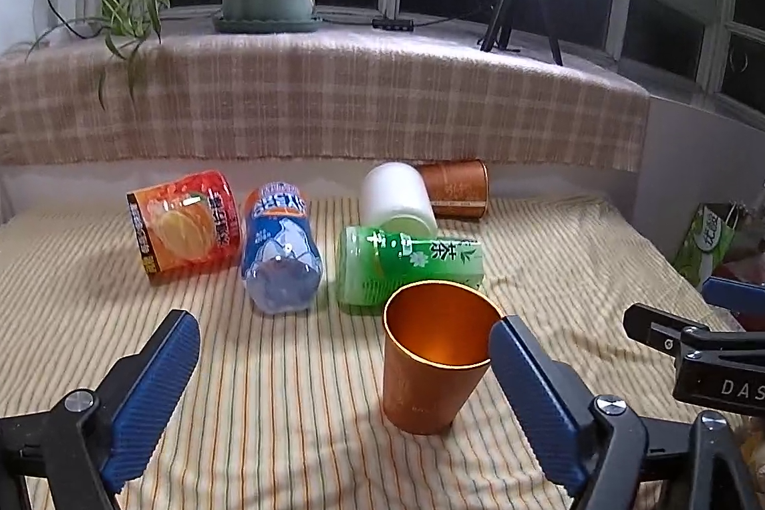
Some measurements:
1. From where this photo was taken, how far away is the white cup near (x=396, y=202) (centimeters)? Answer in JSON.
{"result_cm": 37.6}
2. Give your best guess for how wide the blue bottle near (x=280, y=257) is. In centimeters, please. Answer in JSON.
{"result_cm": 5.8}
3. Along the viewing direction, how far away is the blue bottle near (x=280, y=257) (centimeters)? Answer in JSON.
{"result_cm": 30.1}
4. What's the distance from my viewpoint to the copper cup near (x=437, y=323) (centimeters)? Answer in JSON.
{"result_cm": 25.4}
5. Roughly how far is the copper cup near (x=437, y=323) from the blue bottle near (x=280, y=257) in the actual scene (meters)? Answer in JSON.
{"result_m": 0.122}
